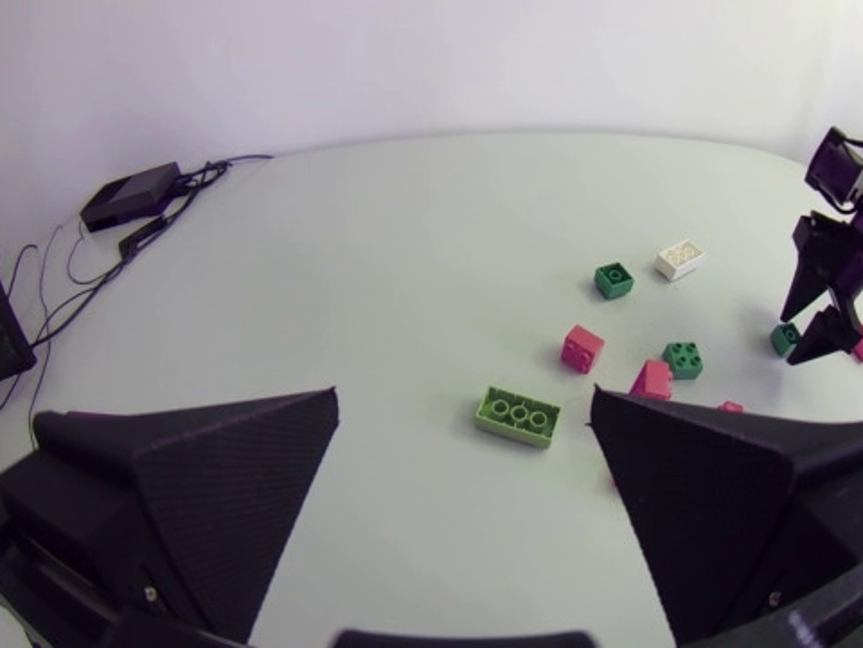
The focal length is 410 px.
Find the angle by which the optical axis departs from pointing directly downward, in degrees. 41
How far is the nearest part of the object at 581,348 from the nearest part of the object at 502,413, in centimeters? 5
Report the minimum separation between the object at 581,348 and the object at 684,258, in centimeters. 15
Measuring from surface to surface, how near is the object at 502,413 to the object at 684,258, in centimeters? 23
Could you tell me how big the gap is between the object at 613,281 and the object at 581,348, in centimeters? 8
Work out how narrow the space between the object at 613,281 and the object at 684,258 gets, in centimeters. 5
